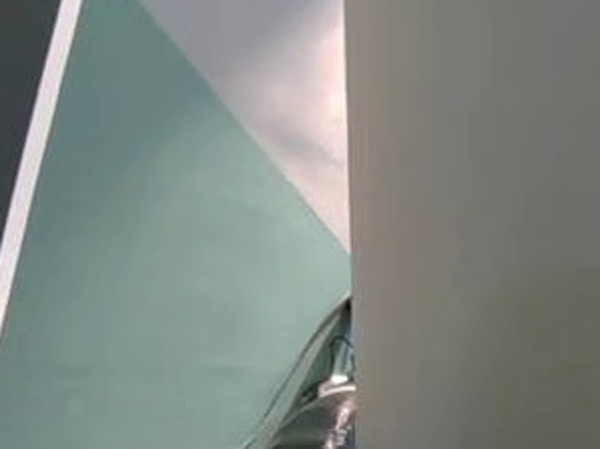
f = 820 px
Relative to the camera, the spot at pixel x=480, y=117 sits at a depth of 5cm.
The segment joining the spot at pixel x=598, y=79 and the spot at pixel x=472, y=441 has a length of 3cm.
Seen from the camera, the spot at pixel x=558, y=143 lies at a depth of 5cm.
The spot at pixel x=472, y=441 has a depth from the camera of 6cm.
